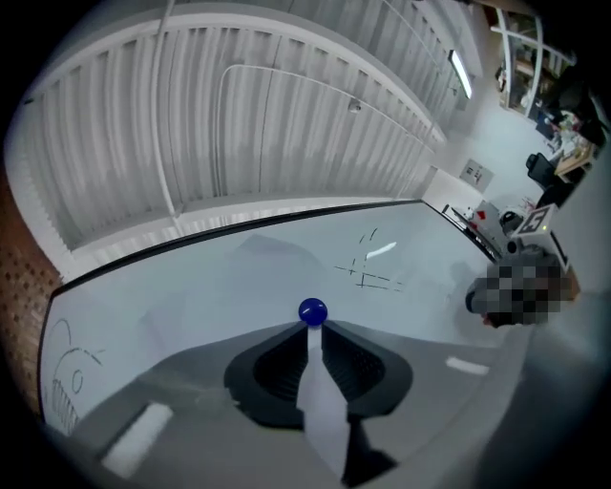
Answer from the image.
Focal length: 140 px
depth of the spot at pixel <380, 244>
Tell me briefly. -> About 0.225 m from the camera.
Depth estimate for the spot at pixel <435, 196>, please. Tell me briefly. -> The spot at pixel <435, 196> sits about 2.525 m away.
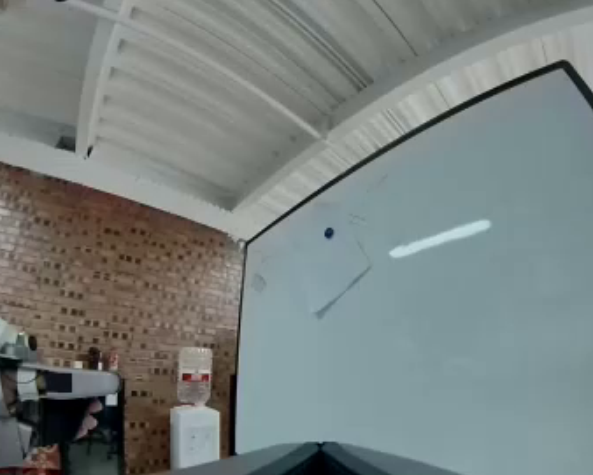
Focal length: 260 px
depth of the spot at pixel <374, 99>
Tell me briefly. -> About 1.538 m from the camera.
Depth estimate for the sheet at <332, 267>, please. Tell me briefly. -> The sheet at <332, 267> sits about 0.656 m away.
